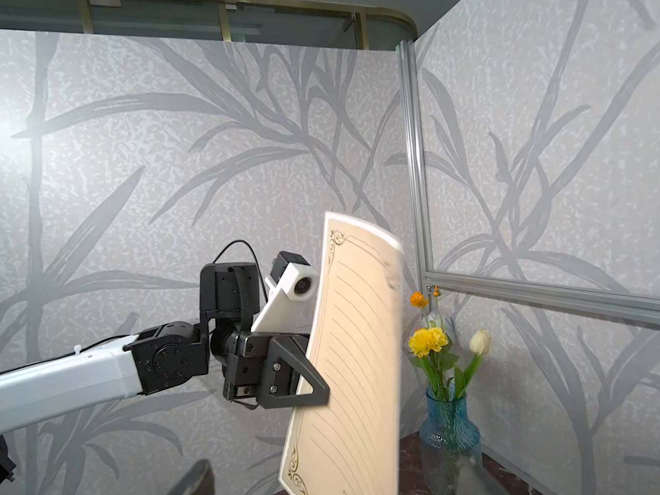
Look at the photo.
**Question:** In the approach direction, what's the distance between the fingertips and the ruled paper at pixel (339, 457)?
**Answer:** 129 mm

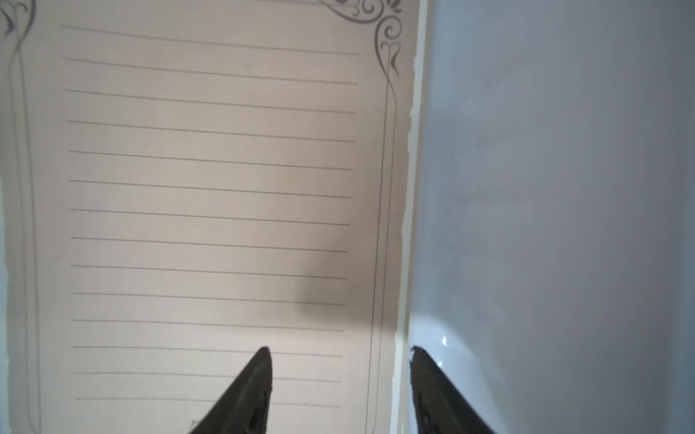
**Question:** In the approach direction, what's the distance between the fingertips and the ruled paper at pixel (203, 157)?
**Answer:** 47 mm

